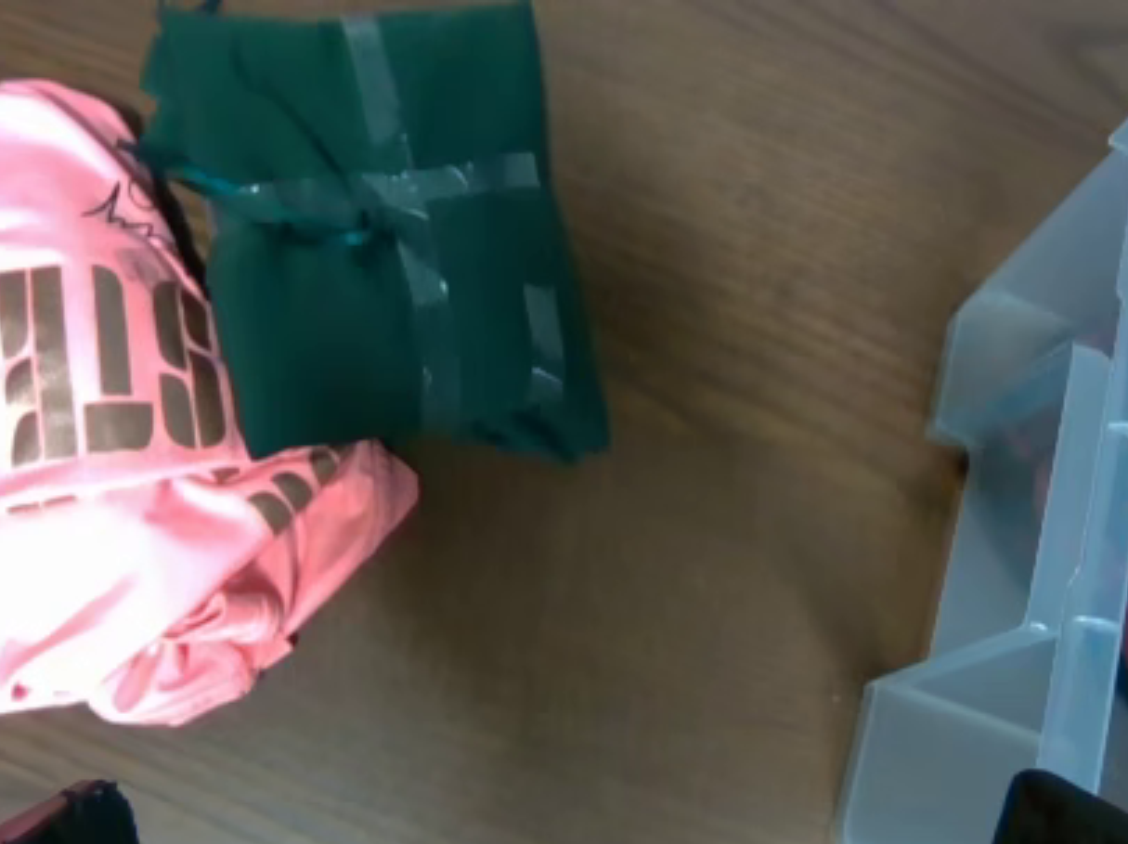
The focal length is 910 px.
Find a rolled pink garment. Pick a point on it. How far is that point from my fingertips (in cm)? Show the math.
Where the fingertips would meet: at (539, 823), depth ~ 9.5 cm
Rolled pink garment: at (15, 416), depth ~ 26.6 cm
Forward = object depth - fingertip depth = 26.6 - 9.5 = 17.1 cm
Right of the fingertips ~ -15.7 cm
Down from the fingertips ~ -6.0 cm
Distance = sqrt(forward**2 + right**2 + down**2) = sqrt(17.1**2 + (-15.7)**2 + (-6.0)**2) = 24.0 cm
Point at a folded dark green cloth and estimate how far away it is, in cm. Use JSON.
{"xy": [388, 238], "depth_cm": 29.3}
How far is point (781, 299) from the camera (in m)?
0.366
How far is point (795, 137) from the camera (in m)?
0.385
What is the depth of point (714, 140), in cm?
37.9
